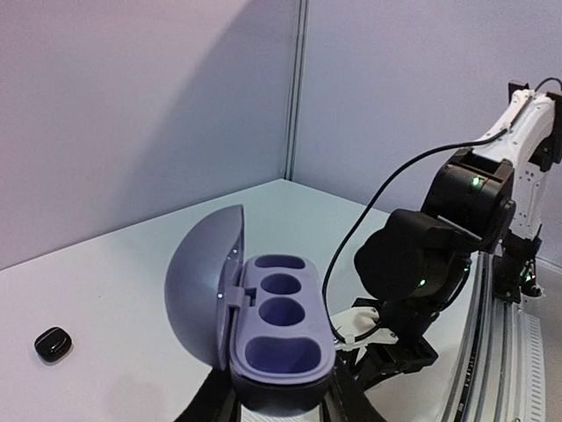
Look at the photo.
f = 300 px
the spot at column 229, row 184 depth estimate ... 89.5 cm
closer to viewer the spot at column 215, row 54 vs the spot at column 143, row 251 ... the spot at column 143, row 251
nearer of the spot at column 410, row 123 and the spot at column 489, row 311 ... the spot at column 489, row 311
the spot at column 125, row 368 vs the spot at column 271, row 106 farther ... the spot at column 271, row 106
